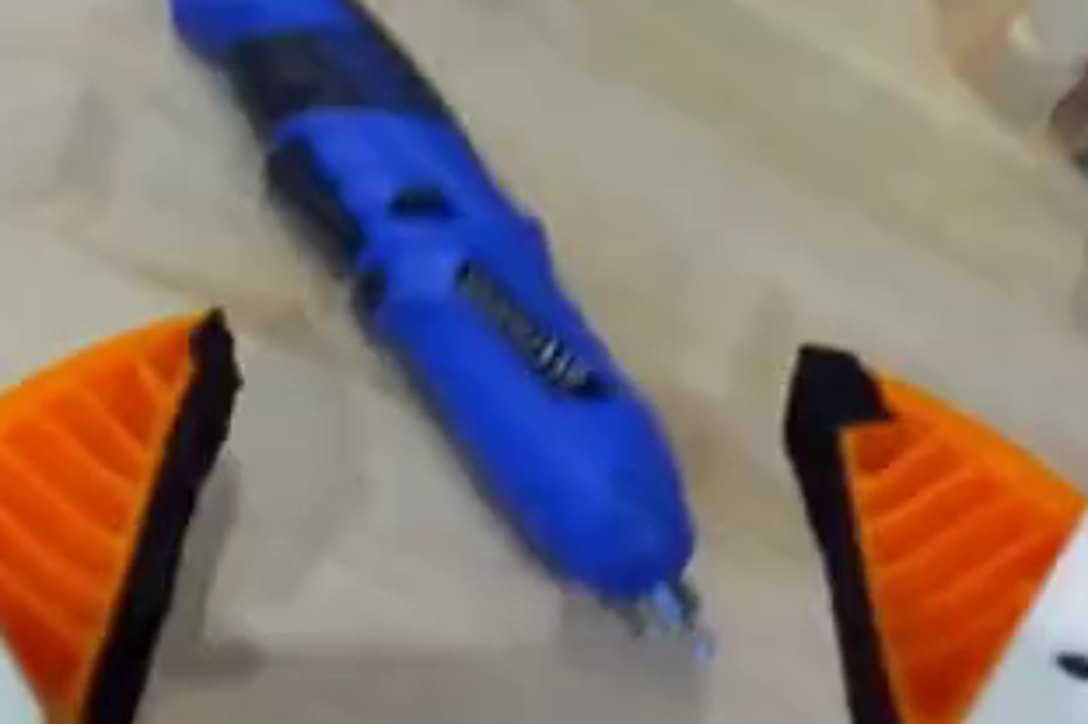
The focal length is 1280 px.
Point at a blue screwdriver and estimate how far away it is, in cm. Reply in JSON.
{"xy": [439, 285], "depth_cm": 32.1}
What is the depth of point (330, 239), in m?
0.336
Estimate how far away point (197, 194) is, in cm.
34.9
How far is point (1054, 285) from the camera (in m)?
0.441
